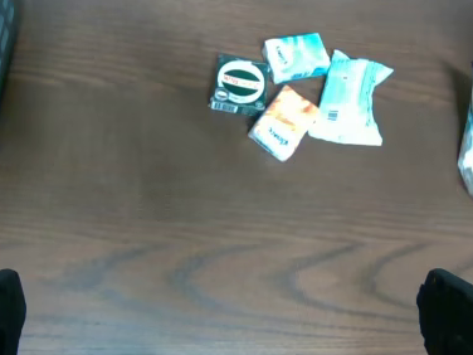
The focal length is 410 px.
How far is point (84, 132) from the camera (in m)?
0.458
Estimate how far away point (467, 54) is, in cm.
57.2
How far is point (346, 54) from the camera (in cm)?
54.1
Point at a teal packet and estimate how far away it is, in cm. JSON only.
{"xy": [297, 58], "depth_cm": 49.5}
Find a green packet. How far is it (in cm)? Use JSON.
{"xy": [242, 78], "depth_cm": 48.2}
